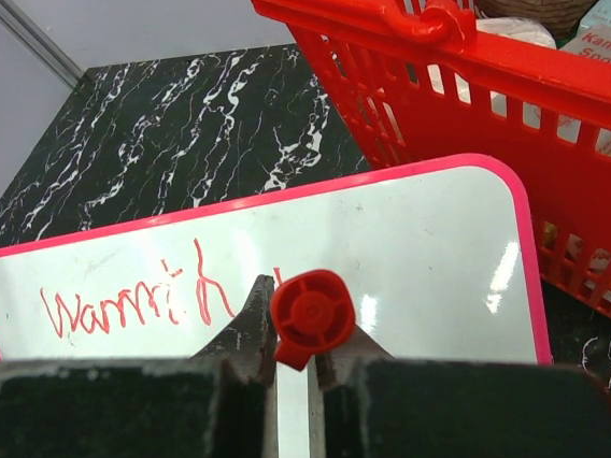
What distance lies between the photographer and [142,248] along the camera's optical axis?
0.826 feet

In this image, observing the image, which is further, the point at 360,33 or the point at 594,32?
the point at 594,32

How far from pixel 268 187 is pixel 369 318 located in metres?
0.295

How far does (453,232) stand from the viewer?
19.7cm

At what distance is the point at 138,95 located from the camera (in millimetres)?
681

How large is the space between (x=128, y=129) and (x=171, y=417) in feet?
2.226

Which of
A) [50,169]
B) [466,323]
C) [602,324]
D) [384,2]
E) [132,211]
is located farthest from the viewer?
[50,169]

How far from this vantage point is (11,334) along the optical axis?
28.7 cm

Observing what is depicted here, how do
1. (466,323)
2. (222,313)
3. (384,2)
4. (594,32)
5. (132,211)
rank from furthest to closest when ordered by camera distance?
1. (132,211)
2. (594,32)
3. (222,313)
4. (466,323)
5. (384,2)

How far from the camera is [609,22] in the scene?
0.951 feet

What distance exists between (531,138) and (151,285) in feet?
0.719

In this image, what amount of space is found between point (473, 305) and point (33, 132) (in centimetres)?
80.9

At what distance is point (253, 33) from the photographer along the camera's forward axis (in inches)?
24.29

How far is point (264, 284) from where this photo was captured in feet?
0.437

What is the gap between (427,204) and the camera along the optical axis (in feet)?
0.655

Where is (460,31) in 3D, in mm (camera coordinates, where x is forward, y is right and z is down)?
(156, 57, -73)

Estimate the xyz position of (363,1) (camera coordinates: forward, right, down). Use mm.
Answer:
(183, 25, -99)

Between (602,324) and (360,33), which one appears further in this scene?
(602,324)

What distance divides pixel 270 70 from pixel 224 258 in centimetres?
42.8

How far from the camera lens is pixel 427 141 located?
0.266 m

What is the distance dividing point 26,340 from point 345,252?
23.4 centimetres

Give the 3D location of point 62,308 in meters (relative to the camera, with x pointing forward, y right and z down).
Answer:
(0.274, -0.160, 0.052)

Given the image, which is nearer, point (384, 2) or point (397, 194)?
point (384, 2)
